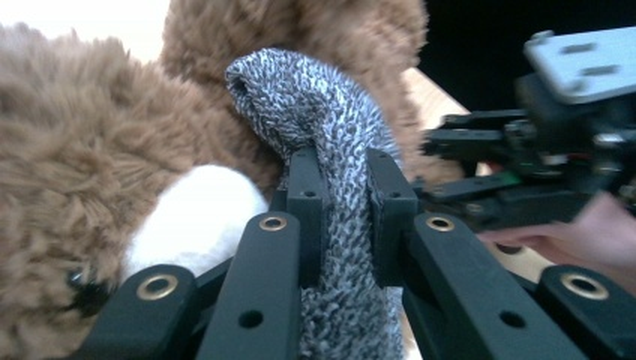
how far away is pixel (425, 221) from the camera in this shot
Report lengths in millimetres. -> Pixel (425, 221) sits about 78 millimetres away.
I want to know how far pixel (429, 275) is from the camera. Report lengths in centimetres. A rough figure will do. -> Around 7 centimetres.
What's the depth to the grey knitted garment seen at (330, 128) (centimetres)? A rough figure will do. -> 10 centimetres, roughly.
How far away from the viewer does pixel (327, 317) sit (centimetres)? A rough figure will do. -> About 9 centimetres from the camera.
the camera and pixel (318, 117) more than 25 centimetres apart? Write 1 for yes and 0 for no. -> 0
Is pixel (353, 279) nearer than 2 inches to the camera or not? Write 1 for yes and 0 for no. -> 0
